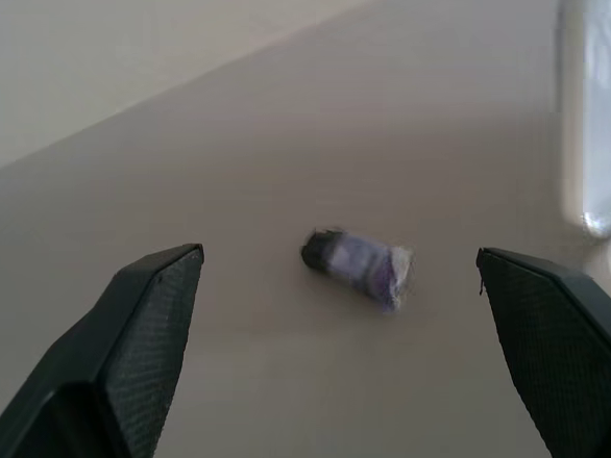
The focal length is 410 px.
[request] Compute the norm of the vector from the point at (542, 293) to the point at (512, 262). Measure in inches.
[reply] 0.5 in
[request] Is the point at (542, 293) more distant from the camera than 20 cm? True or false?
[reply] false
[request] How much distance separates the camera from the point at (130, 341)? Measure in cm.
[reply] 6.3 cm
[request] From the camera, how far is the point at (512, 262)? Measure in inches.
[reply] 3.3 in
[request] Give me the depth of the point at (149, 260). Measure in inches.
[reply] 3.3 in
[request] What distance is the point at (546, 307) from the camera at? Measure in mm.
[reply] 72 mm
